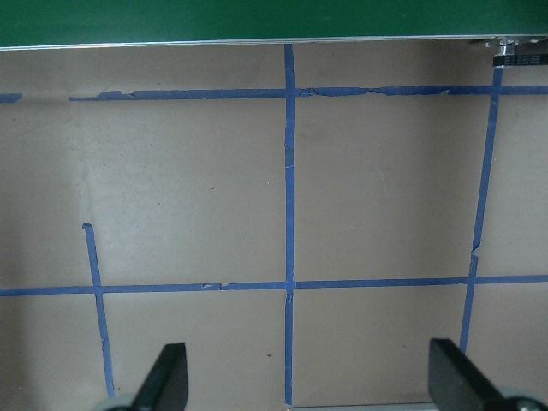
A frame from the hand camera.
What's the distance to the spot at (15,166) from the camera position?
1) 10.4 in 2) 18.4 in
2
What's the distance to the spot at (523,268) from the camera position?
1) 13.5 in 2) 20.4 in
2
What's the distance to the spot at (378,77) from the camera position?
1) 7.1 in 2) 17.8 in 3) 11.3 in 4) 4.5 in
2
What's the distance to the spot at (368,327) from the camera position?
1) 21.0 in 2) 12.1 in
1
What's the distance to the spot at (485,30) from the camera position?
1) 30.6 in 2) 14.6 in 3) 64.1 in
2
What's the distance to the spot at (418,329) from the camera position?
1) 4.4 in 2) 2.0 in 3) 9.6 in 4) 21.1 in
4
